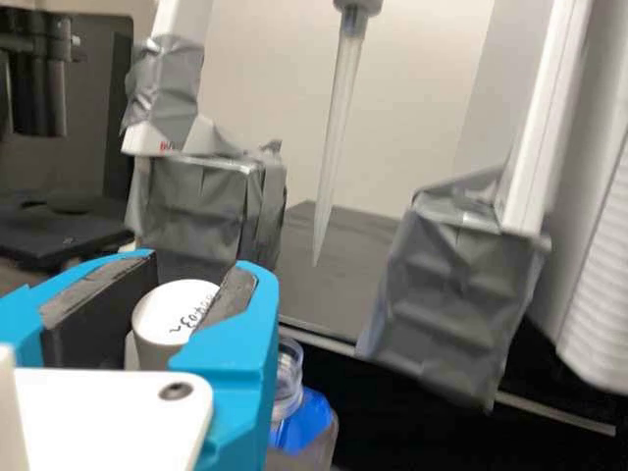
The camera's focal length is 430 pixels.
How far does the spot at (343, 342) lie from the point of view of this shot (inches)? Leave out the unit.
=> 13.3
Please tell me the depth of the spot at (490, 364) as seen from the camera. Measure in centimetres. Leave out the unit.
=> 27.3
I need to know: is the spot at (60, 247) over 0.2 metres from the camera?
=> Yep.
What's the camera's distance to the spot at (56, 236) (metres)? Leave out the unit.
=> 0.388
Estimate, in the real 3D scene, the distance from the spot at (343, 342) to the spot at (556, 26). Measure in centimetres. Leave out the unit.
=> 24.9
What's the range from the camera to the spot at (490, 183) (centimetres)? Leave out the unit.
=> 32.7
